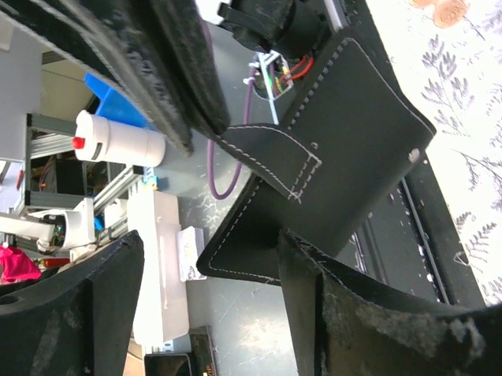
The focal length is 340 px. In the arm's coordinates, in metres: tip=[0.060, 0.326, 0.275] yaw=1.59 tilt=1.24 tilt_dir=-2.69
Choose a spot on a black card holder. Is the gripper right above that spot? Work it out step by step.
Black card holder: at (328, 159)
Going straight down, the gripper lands at: (437, 240)
Offset right in the picture ≈ 0.045 m, after correcting for the viewing angle (in raw pixels, the point is left of the landing spot)
Offset up in the picture ≈ 0.028 m
Picture right, in the arm's axes = (cos(yaw), sin(yaw)) = (cos(1.59), sin(1.59)) = (-0.019, 1.000)
Picture up, in the arm's axes = (-sin(yaw), cos(yaw)) = (-1.000, -0.019)
Move = offset right · picture right + offset up · picture up = 0.045 · (-0.019, 1.000) + 0.028 · (-1.000, -0.019) = (-0.029, 0.044) m
New position = tip + move = (0.060, 0.326) + (-0.029, 0.044) = (0.031, 0.370) m
Length of the move = √((-0.029)² + 0.044²) = 0.053 m
Lined up (within 0.02 m)? 0.053 ≥ 0.02, so no
